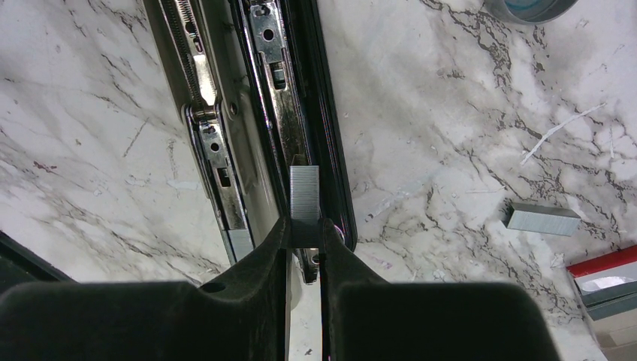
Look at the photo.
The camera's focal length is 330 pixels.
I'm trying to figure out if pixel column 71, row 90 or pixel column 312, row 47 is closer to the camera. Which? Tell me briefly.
Closer: pixel column 312, row 47
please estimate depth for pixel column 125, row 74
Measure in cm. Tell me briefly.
I'd say 16.5 cm.
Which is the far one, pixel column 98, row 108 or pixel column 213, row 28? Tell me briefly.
Pixel column 98, row 108.
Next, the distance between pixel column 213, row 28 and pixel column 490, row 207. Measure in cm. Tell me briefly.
Straight line: 16.5 cm.
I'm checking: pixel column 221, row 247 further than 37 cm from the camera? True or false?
False
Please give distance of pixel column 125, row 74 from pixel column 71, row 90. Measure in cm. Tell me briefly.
Looks like 3.5 cm.
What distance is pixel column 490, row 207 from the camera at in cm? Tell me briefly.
Somewhere near 18.0 cm.
